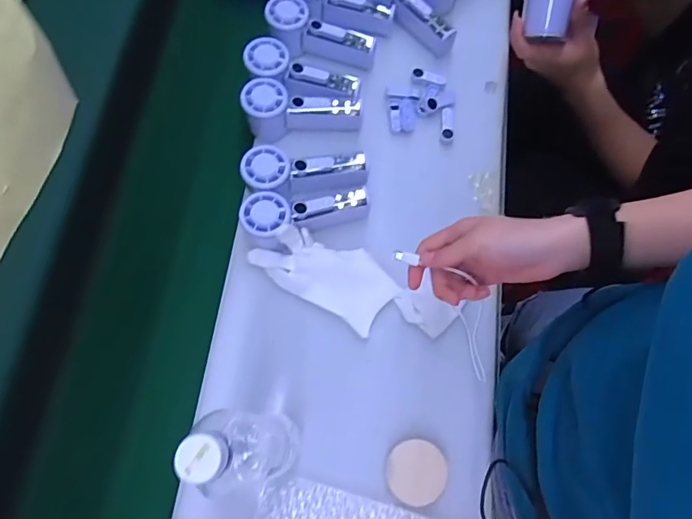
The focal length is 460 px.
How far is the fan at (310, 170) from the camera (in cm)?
56.3
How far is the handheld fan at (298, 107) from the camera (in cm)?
59.2
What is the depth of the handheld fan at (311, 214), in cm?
54.6
